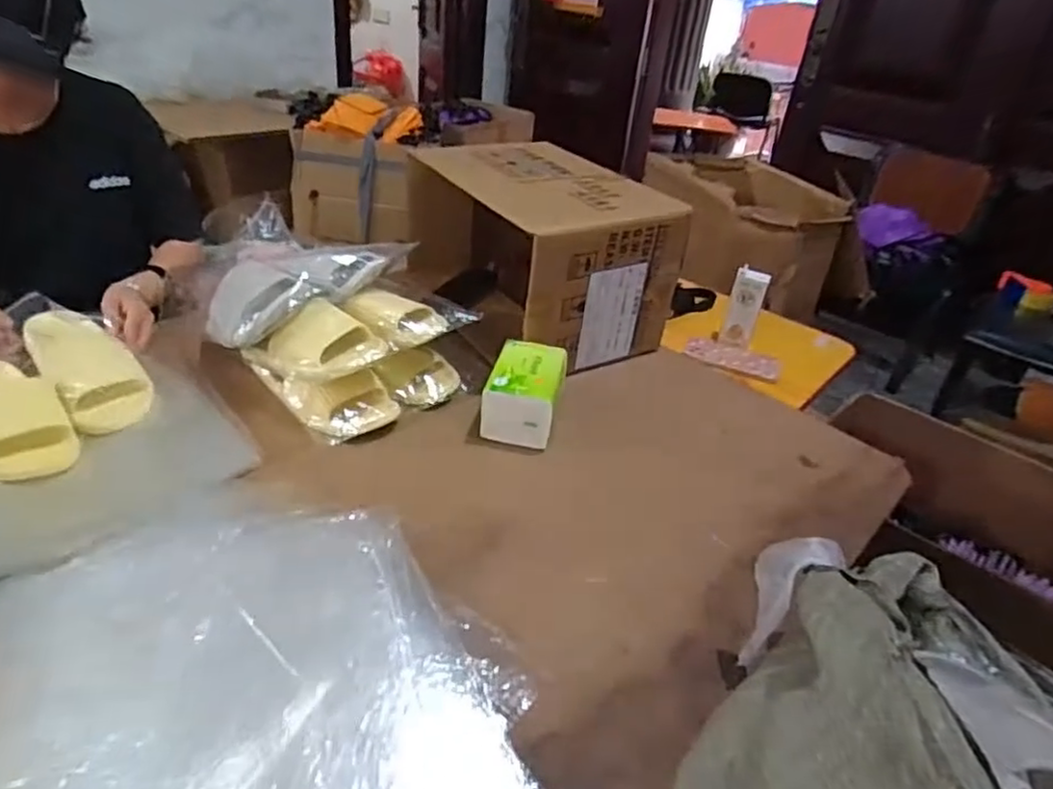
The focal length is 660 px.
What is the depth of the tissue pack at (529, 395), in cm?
86.8
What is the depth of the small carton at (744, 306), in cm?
112.1
